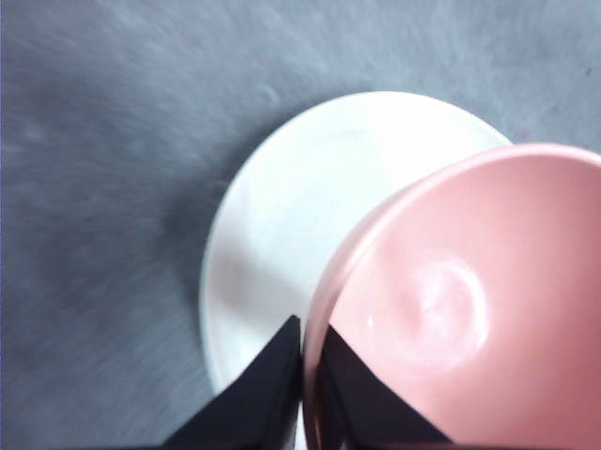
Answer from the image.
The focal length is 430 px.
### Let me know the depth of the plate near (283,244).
210 mm

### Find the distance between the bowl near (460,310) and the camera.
170 mm

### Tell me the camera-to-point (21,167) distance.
186 mm

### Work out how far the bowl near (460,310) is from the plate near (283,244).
86 mm

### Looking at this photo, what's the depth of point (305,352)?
98 mm

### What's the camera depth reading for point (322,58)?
244 mm

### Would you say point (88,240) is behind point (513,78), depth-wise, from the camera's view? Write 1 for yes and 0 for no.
0

